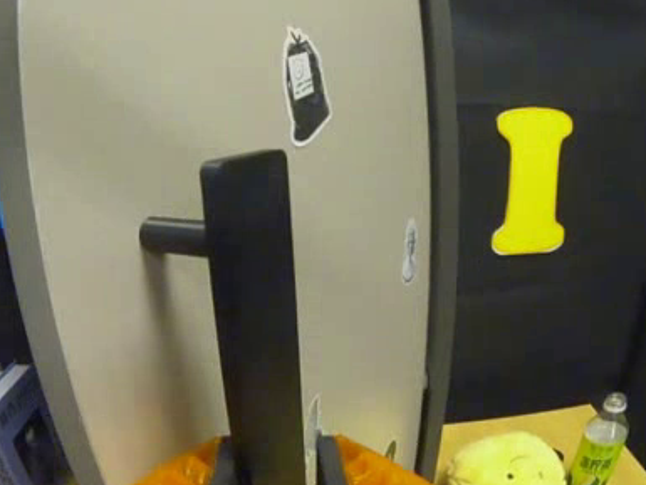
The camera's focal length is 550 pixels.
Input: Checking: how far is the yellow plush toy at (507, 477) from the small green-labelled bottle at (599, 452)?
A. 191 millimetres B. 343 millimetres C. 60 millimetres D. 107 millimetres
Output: D. 107 millimetres
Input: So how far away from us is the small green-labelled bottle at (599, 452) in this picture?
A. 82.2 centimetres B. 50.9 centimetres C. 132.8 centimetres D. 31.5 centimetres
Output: B. 50.9 centimetres
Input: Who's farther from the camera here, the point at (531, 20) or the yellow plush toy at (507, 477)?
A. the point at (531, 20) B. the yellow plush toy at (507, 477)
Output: A. the point at (531, 20)
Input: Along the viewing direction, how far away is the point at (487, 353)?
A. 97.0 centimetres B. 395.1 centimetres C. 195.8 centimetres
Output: A. 97.0 centimetres
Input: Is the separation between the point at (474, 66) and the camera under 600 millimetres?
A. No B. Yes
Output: A. No
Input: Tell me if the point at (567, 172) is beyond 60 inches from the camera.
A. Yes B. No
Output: B. No
